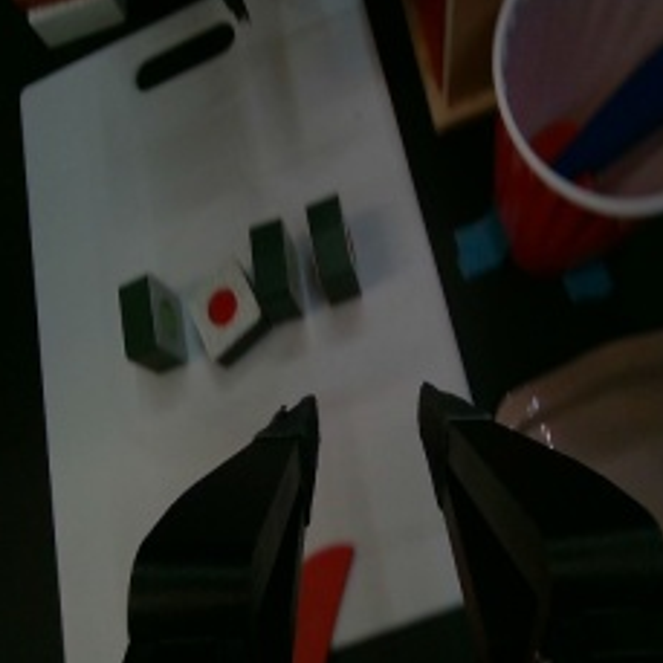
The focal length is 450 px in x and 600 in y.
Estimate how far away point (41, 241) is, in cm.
34.8
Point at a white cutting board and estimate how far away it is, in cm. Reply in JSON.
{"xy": [172, 180], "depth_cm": 33.8}
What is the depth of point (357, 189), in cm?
31.2
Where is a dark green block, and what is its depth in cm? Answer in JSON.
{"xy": [149, 311], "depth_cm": 27.8}
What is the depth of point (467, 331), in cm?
28.2
